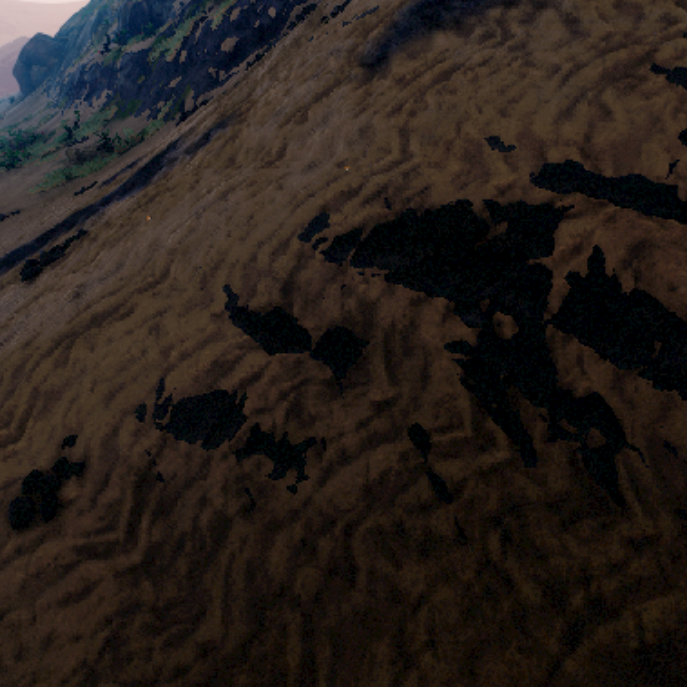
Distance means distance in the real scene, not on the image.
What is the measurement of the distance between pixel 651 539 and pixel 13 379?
4.45 meters

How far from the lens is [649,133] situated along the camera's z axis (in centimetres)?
324

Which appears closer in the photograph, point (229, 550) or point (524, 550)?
point (524, 550)

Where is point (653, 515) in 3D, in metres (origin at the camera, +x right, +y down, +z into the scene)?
(1.32, 0.74, 2.30)

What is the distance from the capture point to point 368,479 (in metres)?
2.91

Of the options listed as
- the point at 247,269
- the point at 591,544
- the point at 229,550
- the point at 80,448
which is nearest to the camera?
the point at 591,544

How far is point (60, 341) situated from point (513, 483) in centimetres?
364

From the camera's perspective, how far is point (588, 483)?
8.20 ft

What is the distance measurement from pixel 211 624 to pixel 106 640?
0.57 metres

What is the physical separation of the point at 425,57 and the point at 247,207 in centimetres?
199

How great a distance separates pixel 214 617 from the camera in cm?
272

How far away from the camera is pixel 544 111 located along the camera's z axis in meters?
3.69

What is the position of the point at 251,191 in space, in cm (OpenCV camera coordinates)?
(-70, -119, 482)

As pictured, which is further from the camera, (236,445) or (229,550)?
(236,445)

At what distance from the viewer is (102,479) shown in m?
3.57

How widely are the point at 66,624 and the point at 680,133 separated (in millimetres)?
4152

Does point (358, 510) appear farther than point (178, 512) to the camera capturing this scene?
No

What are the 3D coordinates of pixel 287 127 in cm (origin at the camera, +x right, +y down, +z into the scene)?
(-47, -191, 544)

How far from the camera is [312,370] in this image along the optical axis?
11.2 ft

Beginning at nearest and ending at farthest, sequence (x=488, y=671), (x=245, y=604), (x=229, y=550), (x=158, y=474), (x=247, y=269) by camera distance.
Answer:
(x=488, y=671) < (x=245, y=604) < (x=229, y=550) < (x=158, y=474) < (x=247, y=269)

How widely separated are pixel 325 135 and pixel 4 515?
11.6ft

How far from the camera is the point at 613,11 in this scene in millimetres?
4104

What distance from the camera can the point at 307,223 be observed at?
13.5 ft
